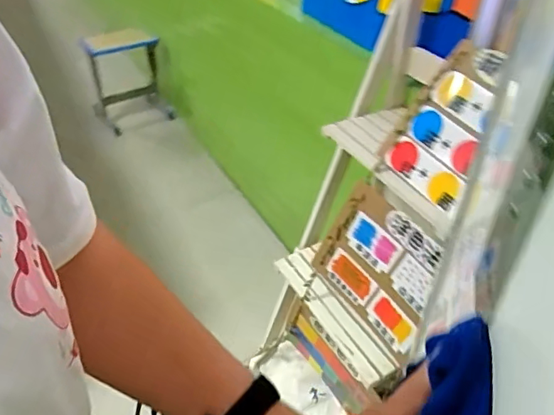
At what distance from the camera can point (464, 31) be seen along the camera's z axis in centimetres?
88.2

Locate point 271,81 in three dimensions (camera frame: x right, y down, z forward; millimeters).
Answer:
(-18, -442, 1736)

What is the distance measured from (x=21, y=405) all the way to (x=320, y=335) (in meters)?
0.858

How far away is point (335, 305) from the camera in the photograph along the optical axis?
39.96 inches

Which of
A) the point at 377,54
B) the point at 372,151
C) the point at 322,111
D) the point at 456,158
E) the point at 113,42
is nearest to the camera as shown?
the point at 456,158

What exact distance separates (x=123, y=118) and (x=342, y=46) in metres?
1.759

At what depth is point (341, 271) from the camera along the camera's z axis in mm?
935

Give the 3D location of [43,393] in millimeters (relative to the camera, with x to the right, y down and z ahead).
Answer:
(-91, 73, 195)

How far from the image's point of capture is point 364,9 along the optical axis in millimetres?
1108

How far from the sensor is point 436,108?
2.539 feet

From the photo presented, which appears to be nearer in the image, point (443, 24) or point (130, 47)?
point (443, 24)

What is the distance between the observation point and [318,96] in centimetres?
150.6

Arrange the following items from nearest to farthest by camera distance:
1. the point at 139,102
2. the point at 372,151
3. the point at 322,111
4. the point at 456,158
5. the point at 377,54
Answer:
the point at 456,158 < the point at 372,151 < the point at 377,54 < the point at 322,111 < the point at 139,102

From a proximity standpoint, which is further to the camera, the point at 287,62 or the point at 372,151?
the point at 287,62

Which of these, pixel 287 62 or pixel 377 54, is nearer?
pixel 377 54

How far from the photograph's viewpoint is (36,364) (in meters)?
0.190

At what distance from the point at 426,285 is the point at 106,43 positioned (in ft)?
6.980

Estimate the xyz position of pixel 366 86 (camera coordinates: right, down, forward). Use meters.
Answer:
(0.222, -0.299, 1.219)

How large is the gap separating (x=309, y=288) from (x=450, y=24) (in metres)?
0.577

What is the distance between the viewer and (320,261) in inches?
37.79

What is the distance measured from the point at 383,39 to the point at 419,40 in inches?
4.34

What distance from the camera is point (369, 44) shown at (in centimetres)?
113.2

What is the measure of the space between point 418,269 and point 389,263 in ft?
0.182
